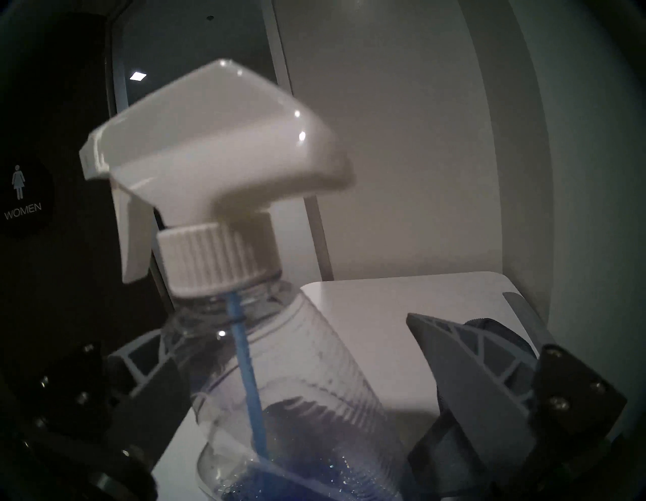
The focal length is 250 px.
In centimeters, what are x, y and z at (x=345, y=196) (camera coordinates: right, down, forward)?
(6.2, -14.4, 63.4)

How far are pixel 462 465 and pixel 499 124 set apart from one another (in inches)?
21.48

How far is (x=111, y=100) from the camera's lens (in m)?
0.90

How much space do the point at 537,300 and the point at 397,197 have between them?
0.36 m

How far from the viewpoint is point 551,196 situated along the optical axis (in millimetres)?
260

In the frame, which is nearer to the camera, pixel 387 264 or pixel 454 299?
pixel 454 299

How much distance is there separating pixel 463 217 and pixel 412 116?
0.26 m

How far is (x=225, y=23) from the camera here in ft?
5.12

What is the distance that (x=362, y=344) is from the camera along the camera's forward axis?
0.37 meters

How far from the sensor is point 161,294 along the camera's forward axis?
1.11 meters

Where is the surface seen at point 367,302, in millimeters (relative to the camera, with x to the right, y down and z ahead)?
(92, 102, 492)

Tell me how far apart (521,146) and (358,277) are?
1.577ft

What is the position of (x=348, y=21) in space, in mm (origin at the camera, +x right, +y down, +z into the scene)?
(61, -541, 492)

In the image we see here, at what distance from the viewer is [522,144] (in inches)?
12.86

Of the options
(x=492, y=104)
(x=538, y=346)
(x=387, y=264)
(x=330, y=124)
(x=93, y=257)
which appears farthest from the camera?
(x=93, y=257)

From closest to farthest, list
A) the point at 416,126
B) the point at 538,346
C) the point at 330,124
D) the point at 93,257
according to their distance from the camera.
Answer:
the point at 538,346 < the point at 416,126 < the point at 330,124 < the point at 93,257

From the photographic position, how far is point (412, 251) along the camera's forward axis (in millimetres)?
614

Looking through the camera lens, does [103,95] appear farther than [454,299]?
Yes

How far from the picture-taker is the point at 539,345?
0.842ft

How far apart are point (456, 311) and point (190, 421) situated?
16.60 inches

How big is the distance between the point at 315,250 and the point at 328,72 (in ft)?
1.53

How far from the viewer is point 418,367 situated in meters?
0.30
